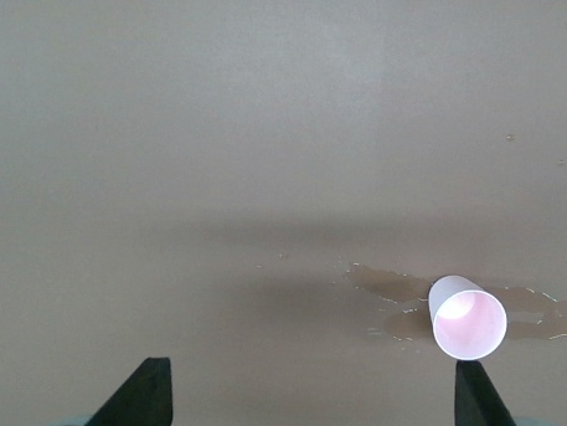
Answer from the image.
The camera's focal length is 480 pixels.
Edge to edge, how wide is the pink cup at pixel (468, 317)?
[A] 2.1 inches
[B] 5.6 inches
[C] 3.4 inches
C
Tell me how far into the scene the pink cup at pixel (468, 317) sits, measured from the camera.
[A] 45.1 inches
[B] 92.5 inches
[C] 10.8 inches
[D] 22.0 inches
D
